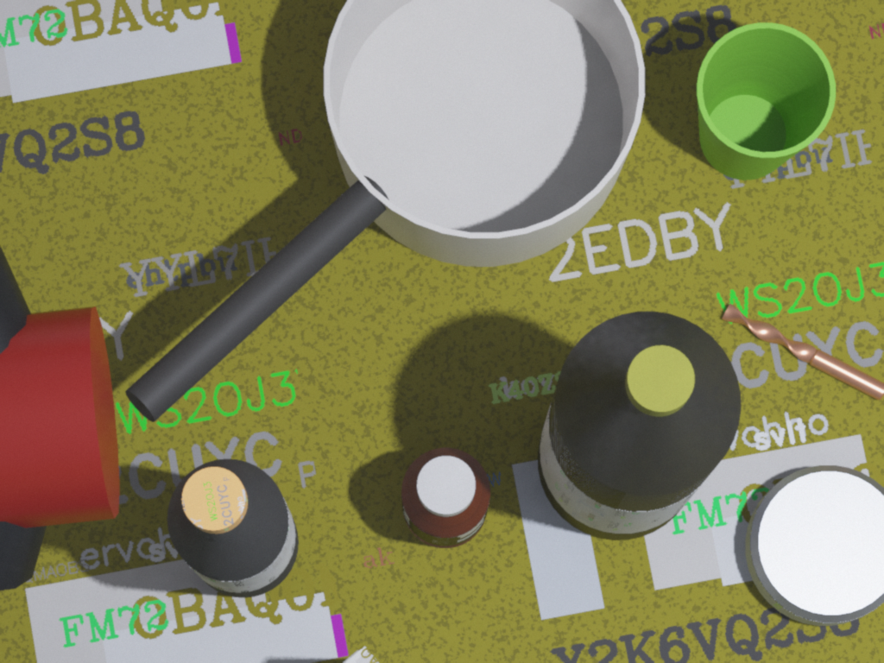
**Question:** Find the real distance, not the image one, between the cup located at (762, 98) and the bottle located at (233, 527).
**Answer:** 1.4 ft

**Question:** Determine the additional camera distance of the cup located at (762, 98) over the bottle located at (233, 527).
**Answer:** 0.8 ft

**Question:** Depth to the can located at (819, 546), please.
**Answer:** 5.2 ft

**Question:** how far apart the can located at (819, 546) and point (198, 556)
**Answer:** 1.1 ft

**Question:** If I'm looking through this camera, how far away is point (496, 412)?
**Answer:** 5.4 ft

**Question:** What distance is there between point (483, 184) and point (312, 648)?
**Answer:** 0.9 ft

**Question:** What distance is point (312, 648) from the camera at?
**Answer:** 5.3 ft

